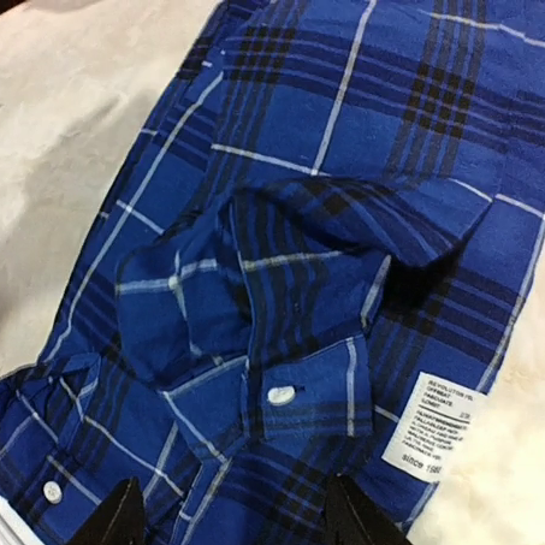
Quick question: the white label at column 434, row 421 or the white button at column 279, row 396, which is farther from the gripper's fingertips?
white label

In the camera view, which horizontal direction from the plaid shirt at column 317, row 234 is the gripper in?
left

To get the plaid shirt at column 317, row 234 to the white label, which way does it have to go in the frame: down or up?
down

